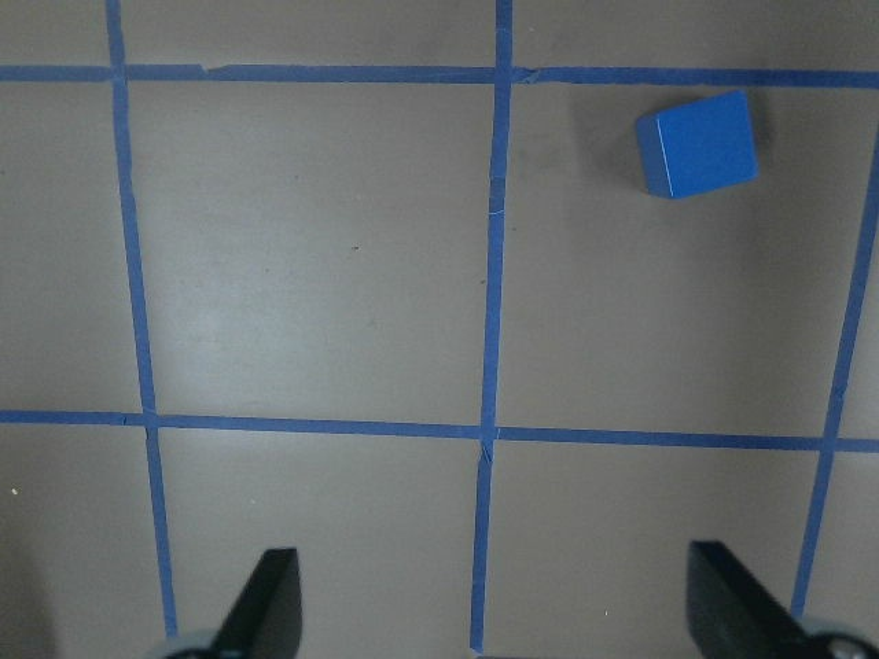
**Question:** how should the end effector move to reach the blue block, relative to itself
(Unit: cm) Use a full sentence.
**Answer:** In gripper coordinates, the offset from the fingertips to the blue block is 13 cm to the right, 14 cm up and 21 cm forward.

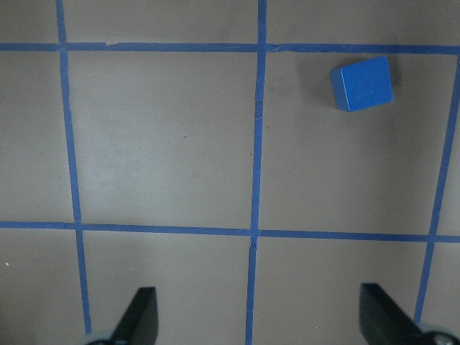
**Question:** how should the end effector move to reach the blue block, relative to itself
(Unit: cm) Use a full sentence.
**Answer:** In gripper coordinates, the offset from the fingertips to the blue block is 13 cm to the right, 13 cm up and 21 cm forward.

